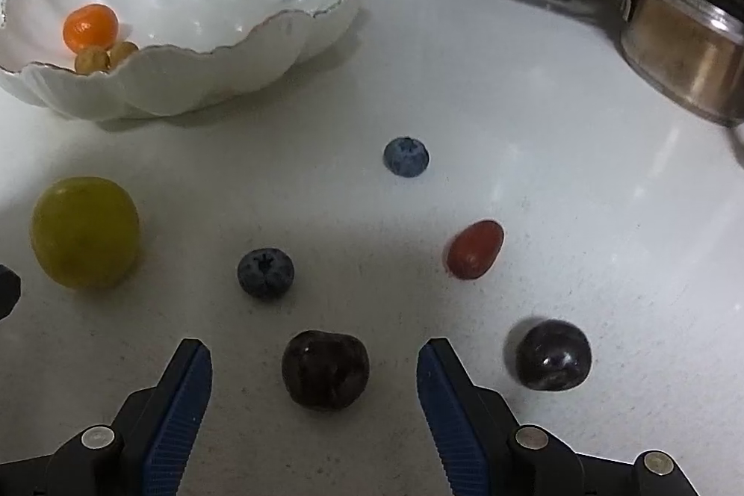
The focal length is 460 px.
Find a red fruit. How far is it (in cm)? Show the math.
Pixel: (474, 249)
Opposite edges: (458, 233), (492, 266)
Span in pixels = sqrt((492 - 458)**2 + (266 - 233)**2) = 47 px
Real span ~ 2.0 cm
Distance from the camera = focal length * real span / span in pixels = 460 * 2.0 / 47 = 19.6 cm
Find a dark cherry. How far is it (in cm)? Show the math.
Pixel: (325, 369)
Opposite edges: (281, 365), (369, 377)
Span in pixels = sqrt((369 - 281)**2 + (377 - 365)**2) = 89 px
Real span ~ 2.9 cm
Distance from the camera = focal length * real span / span in pixels = 460 * 2.9 / 89 = 15.0 cm
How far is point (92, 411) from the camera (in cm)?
15.1
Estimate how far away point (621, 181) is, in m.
0.227
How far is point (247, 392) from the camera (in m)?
0.158
